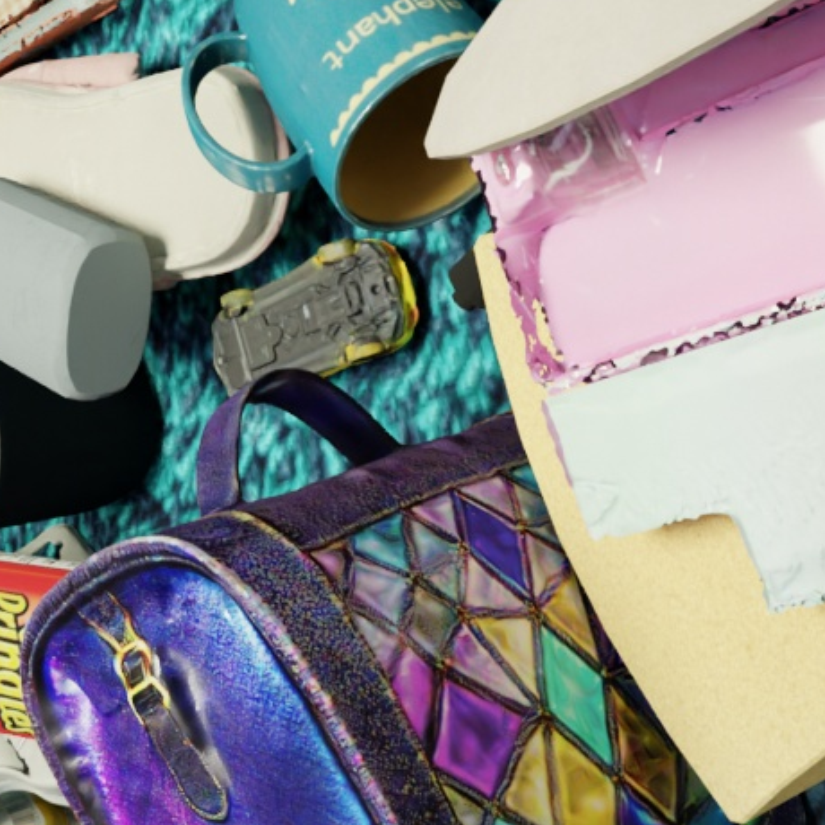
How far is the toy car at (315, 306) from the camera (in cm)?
67.1
